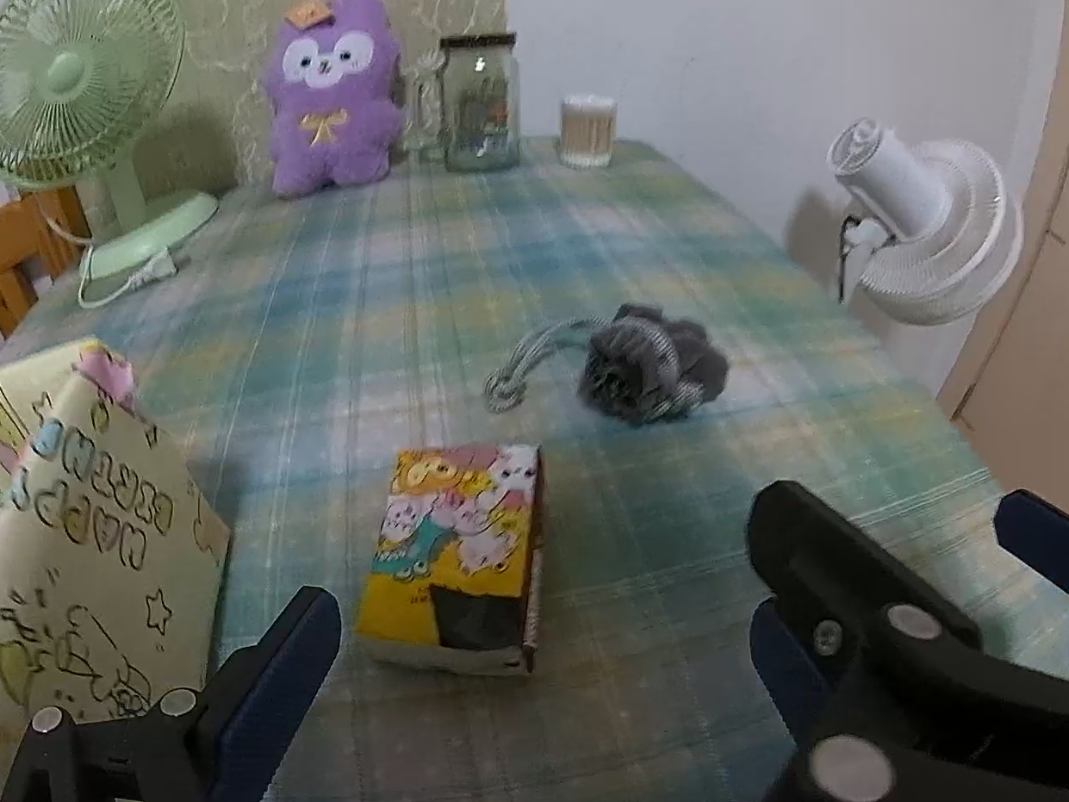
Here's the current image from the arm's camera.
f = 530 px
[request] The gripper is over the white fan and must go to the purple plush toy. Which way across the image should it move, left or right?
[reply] left
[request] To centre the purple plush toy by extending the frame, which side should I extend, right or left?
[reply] left
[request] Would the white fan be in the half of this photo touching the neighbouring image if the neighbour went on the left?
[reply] no
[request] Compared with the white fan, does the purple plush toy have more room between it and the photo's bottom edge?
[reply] yes
